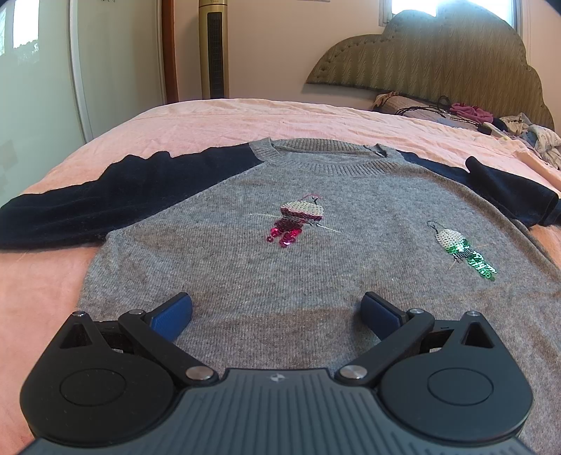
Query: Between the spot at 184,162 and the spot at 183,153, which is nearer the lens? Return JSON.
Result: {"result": "spot at 184,162"}
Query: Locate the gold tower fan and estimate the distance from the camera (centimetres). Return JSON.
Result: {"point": [213, 49], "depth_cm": 95}
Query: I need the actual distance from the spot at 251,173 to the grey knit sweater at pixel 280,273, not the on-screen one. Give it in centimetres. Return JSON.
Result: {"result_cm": 14}
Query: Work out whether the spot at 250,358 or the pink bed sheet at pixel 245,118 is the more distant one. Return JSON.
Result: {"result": "pink bed sheet at pixel 245,118"}
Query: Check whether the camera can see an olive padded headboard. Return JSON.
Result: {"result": true}
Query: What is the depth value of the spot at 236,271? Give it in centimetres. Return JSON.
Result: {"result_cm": 16}
